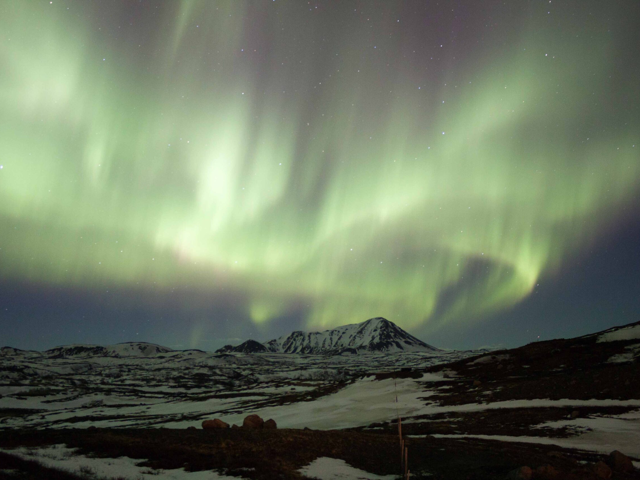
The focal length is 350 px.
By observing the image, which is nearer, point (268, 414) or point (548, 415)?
point (548, 415)

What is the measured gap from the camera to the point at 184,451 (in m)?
24.0

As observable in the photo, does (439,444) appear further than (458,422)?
No

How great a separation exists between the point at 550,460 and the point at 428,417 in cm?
3161

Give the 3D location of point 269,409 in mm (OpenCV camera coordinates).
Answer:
(-11162, 37429, 76262)

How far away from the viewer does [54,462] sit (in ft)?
65.5

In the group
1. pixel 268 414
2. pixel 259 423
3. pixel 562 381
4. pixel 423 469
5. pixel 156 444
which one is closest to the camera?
pixel 423 469

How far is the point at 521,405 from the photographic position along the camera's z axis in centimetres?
4821

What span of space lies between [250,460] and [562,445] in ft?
83.1

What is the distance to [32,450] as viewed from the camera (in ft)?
79.3

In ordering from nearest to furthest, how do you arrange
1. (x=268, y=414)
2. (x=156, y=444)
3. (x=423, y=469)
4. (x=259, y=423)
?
(x=423, y=469) → (x=156, y=444) → (x=259, y=423) → (x=268, y=414)

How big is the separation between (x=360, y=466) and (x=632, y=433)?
26780 mm

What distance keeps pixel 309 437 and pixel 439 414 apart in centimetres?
3004

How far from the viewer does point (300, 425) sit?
5661 centimetres

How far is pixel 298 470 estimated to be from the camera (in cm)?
2047

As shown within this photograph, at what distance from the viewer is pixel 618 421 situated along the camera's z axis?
3593 cm

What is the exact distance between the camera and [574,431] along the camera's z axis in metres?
33.6

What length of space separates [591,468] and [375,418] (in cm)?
4161

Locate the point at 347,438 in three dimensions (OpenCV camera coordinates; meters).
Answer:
(2.30, 17.20, 30.19)

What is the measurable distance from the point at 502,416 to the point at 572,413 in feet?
23.6

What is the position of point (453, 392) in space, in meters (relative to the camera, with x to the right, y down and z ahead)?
(26.27, 30.32, 69.99)

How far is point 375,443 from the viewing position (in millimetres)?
28958

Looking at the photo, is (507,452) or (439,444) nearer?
(507,452)
